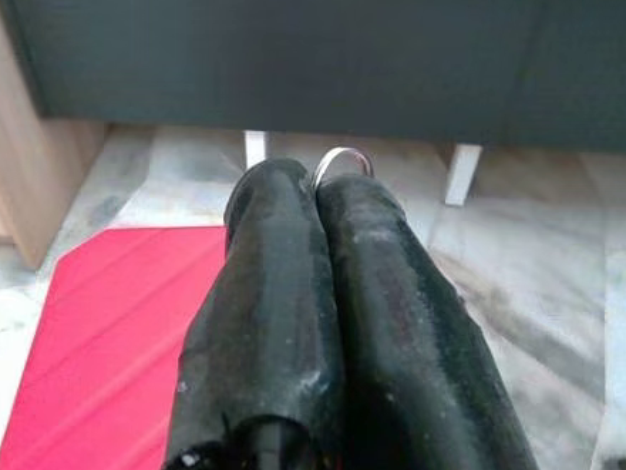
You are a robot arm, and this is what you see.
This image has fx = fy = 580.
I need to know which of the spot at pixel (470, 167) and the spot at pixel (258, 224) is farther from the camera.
The spot at pixel (470, 167)
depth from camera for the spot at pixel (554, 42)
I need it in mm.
Around 850 mm
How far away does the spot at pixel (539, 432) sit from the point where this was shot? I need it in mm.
Around 881 mm
